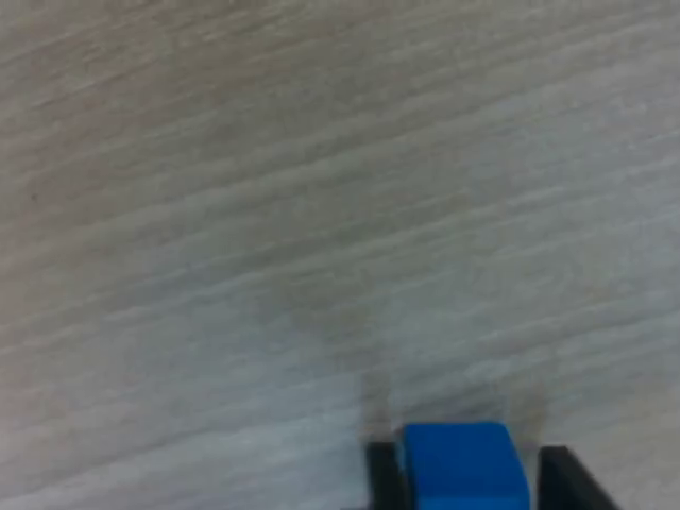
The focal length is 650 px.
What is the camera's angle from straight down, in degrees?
approx. 23 deg
